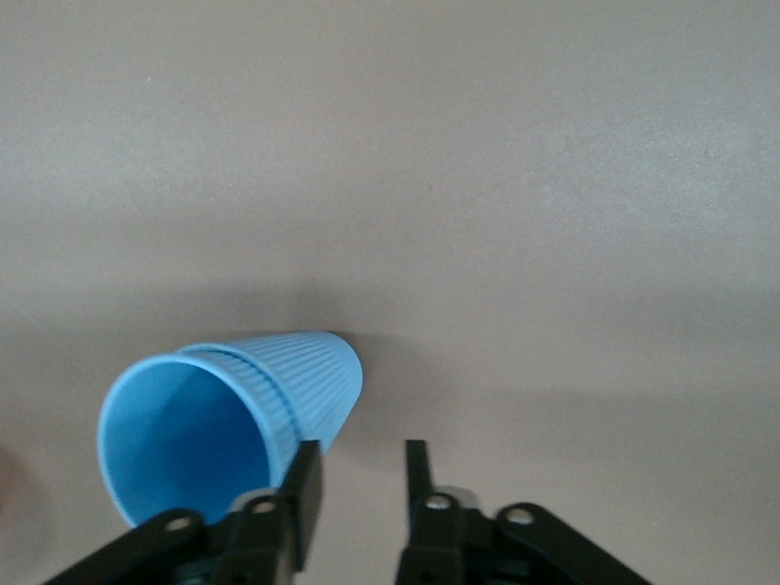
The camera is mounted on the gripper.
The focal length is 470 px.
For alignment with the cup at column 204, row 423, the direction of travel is left.
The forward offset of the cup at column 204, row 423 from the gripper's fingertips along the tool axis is 6 centimetres.
